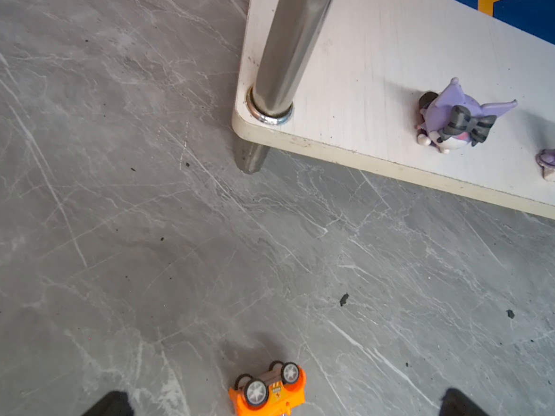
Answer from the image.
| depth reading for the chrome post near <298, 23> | 5.4 inches |
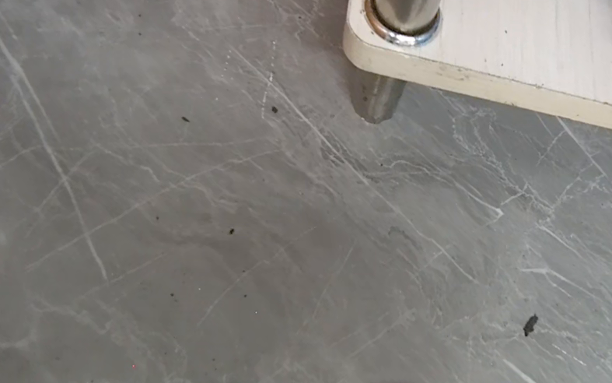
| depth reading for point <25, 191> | 9.5 inches |
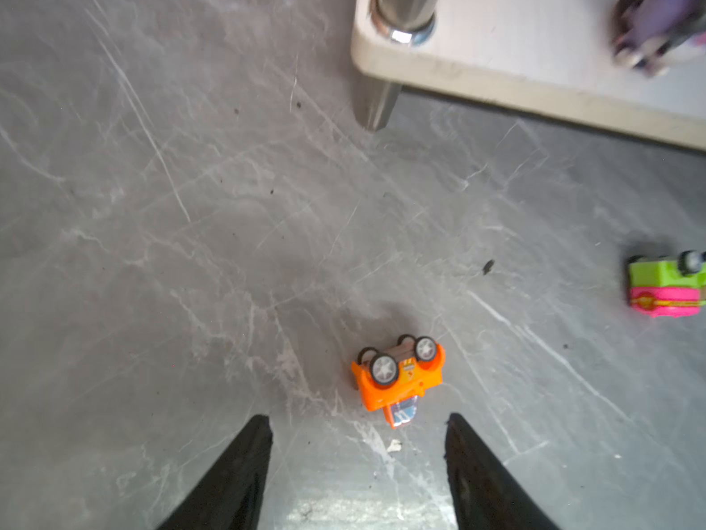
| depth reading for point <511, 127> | 8.3 inches |
